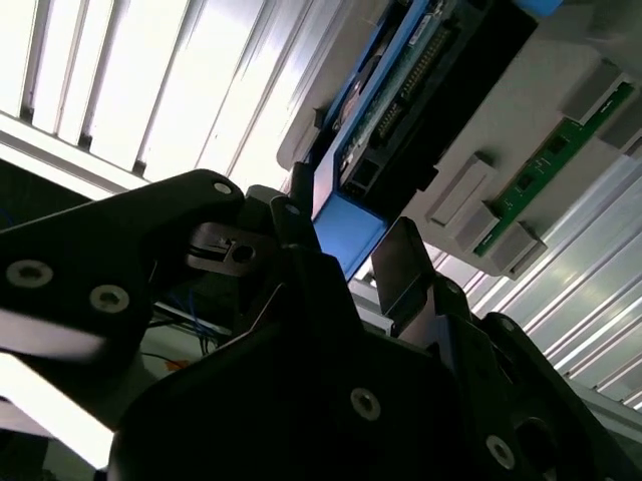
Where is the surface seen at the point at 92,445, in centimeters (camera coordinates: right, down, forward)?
(-3.5, 3.2, 6.0)

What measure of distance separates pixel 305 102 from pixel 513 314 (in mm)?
258

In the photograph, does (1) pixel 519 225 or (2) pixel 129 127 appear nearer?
(2) pixel 129 127

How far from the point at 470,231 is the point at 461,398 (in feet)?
0.774

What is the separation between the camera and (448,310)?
0.351 ft

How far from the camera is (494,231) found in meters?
0.281

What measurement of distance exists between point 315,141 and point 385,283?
138mm

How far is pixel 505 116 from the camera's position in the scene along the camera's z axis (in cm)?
25.6

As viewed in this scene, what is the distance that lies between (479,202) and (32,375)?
0.921 ft

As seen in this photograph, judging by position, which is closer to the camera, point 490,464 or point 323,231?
point 490,464

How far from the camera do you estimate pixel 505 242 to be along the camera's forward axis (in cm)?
30.5

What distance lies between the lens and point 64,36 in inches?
9.68

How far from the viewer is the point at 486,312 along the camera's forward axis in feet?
1.154

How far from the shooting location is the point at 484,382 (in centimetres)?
8.0

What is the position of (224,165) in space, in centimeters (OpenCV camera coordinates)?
(-7.0, -5.3, 28.9)

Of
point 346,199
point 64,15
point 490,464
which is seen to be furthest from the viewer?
point 64,15

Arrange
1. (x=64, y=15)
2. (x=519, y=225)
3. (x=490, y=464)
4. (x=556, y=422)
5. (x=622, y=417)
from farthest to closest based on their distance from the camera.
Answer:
(x=622, y=417) > (x=519, y=225) > (x=64, y=15) > (x=556, y=422) > (x=490, y=464)

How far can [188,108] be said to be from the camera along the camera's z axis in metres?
0.268

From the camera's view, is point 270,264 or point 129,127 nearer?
point 270,264

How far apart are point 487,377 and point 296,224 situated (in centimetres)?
5.9

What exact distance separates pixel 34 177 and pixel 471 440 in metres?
0.371

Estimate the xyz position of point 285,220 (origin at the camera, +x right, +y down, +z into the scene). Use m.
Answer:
(-0.010, -0.005, 0.109)

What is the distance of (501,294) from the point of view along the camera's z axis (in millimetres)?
343
